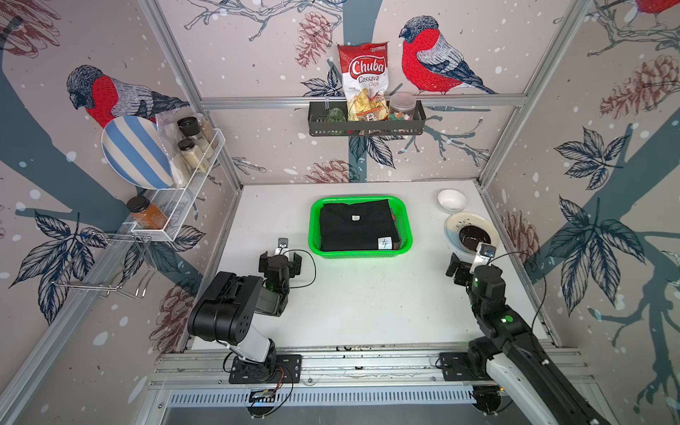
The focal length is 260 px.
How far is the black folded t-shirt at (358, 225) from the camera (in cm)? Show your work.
Real span ≈ 31.0 cm
Edge pixels: (319, 225), (398, 225)
Apparent span = 398 − 319 = 79 px
Distance = focal length × real span / apparent span = 260 × 31.0 / 79 = 102.0 cm
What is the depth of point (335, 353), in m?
0.78
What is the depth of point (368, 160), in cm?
120.9
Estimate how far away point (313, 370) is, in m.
0.76
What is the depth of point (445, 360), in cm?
75.2
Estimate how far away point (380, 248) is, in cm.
93.2
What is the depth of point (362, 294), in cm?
89.6
